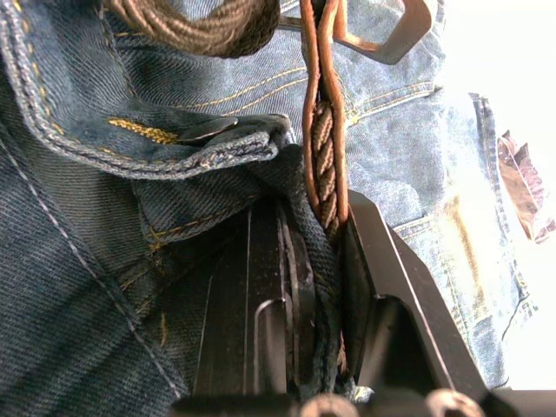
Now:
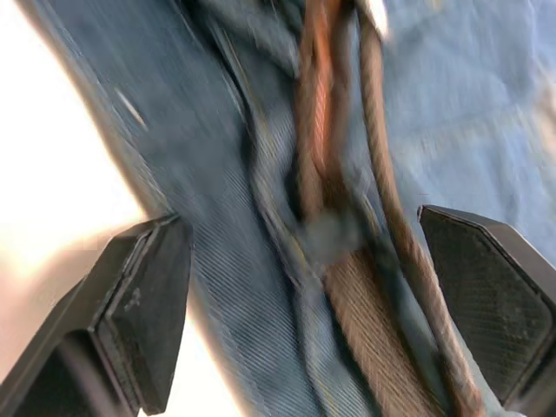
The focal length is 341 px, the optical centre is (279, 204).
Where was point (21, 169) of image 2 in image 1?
out of view
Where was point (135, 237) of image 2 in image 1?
on the gripper
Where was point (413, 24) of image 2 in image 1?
hidden
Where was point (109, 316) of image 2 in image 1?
on the gripper
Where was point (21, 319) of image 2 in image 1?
out of view
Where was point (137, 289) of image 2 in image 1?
on the gripper
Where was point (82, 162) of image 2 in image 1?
out of view
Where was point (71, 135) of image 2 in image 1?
out of view
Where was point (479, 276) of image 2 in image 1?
on the gripper
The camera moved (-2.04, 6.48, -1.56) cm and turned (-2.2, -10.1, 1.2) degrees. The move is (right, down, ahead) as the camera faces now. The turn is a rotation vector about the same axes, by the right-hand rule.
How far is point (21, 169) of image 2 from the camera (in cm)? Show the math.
Same point in image 1: out of view, so can't triangulate
Depth by eye ≈ 9.1 cm
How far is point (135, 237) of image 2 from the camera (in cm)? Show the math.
Same point in image 1: it moves with the camera, so can't triangulate
Depth by eye ≈ 7.4 cm
